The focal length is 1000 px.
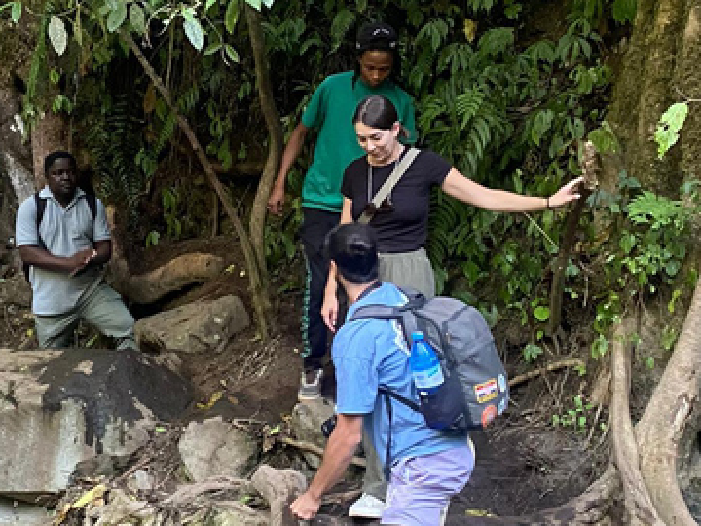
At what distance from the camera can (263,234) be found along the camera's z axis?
672cm

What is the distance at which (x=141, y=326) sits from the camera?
6.80 metres

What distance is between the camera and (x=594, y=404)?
5055 mm

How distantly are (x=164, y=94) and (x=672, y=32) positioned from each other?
3297mm

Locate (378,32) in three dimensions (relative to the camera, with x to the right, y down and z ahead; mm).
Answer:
(137, -1128, 4872)

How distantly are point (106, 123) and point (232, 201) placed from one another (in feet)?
4.47

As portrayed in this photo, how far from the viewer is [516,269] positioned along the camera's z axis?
5800 millimetres

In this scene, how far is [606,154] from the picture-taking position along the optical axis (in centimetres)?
509

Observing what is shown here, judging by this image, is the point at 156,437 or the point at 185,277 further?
the point at 185,277

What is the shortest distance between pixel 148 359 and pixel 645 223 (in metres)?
3.07

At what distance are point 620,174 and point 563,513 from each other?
5.25 feet

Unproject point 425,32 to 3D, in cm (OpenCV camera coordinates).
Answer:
(46, -143, 620)

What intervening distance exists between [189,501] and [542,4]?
362 cm

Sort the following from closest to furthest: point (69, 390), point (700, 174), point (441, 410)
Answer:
point (441, 410) → point (700, 174) → point (69, 390)

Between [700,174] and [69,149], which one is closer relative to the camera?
[700,174]

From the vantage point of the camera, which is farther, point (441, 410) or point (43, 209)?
point (43, 209)

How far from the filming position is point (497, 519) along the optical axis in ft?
15.1

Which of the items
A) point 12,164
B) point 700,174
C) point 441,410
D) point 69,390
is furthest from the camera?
point 12,164

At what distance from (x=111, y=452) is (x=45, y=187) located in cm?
179

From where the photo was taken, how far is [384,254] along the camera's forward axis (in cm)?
472

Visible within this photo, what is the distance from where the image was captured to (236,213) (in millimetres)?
6803

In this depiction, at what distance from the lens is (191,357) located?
6.54 m

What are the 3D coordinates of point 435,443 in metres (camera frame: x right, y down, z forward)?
(0.28, 0.62, 3.64)
